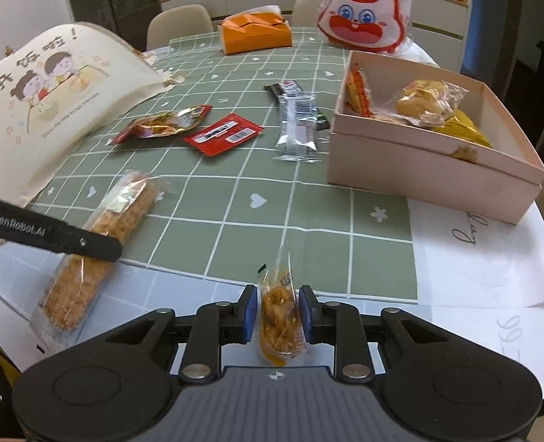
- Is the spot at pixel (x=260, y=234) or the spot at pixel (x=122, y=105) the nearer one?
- the spot at pixel (x=260, y=234)
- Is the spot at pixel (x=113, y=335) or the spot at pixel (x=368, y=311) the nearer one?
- the spot at pixel (x=113, y=335)
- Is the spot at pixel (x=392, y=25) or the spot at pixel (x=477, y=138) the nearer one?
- the spot at pixel (x=477, y=138)
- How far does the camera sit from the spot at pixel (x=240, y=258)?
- ~194 millimetres
